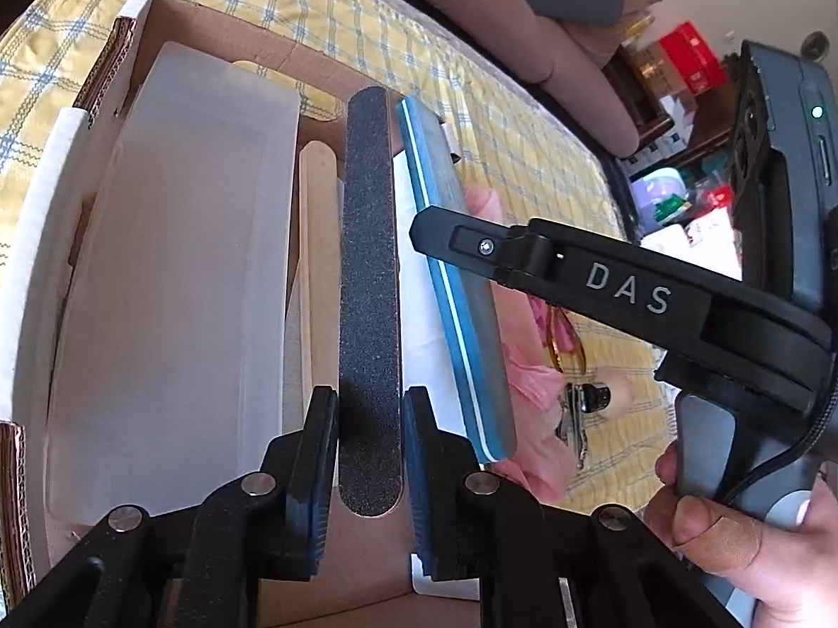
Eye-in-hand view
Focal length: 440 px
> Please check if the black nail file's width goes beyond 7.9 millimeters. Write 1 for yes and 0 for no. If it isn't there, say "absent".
1
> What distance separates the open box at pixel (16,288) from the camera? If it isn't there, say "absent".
Around 77 millimeters
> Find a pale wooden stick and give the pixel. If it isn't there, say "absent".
(315,231)
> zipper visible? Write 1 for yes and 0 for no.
0
